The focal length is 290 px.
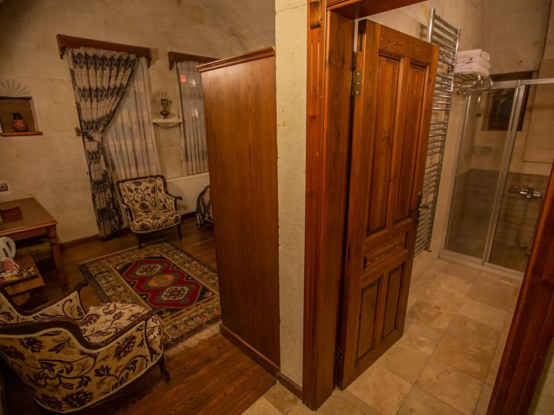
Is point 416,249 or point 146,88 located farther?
point 146,88

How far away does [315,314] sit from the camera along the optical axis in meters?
1.51

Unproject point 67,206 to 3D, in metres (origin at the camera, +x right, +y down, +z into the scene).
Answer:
(-2.83, -0.01, 3.89)

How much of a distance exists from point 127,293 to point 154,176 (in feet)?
6.43

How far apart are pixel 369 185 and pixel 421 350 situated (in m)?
1.44

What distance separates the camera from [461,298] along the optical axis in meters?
2.72

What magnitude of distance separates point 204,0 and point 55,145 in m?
3.05

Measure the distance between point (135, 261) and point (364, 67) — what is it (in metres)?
3.38

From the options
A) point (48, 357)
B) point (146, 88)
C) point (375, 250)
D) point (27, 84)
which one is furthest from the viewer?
point (146, 88)

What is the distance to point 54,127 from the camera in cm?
362

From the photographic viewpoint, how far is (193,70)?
4.71 m

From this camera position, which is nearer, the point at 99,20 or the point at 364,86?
the point at 364,86

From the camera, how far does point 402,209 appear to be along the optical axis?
1.80m

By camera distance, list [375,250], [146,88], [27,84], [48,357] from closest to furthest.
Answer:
[48,357] < [375,250] < [27,84] < [146,88]

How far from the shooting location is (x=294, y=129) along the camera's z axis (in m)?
1.36

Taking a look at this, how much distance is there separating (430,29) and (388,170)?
123cm

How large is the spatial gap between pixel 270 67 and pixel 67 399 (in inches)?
74.9

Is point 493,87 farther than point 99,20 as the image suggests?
No

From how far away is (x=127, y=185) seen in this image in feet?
13.2

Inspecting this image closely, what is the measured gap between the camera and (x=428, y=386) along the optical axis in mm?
1828

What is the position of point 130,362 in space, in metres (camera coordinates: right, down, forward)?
(-0.81, 0.86, 1.60)

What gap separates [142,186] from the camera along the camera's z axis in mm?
4180

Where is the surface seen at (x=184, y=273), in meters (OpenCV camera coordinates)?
(-1.04, 0.75, 3.26)
